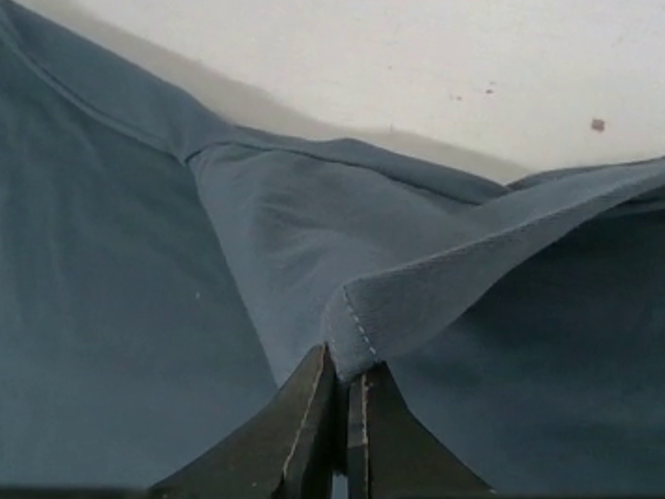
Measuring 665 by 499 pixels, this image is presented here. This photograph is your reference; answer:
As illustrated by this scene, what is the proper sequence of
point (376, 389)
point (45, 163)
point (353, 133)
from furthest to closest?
1. point (45, 163)
2. point (353, 133)
3. point (376, 389)

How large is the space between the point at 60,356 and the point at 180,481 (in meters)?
0.413

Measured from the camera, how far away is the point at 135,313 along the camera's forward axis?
0.437m

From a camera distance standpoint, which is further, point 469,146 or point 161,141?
point 161,141

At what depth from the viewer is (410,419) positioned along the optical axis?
0.101 metres

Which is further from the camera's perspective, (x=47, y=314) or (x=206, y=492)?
(x=47, y=314)

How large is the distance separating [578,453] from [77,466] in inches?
11.70

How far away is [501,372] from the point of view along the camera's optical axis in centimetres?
30.8

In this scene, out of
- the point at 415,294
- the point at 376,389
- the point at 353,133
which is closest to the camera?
the point at 376,389

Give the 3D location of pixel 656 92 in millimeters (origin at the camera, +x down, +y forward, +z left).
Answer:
(-67, 306, -138)

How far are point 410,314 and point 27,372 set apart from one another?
1.292 ft

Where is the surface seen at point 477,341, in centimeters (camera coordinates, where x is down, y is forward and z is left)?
(4.0, 31.4, -6.3)

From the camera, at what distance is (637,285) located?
288mm

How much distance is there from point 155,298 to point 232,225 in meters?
0.090

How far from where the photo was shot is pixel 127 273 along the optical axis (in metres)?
0.445

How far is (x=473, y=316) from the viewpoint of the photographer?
0.315 m

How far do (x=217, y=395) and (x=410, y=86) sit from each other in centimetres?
19.1

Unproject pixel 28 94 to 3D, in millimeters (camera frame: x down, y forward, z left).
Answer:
(-107, 525, 210)

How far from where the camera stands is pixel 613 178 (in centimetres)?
29.1

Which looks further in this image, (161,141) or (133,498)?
(161,141)

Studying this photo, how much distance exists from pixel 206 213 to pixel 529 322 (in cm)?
20.0

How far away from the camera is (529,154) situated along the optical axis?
331 millimetres

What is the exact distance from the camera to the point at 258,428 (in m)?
0.098
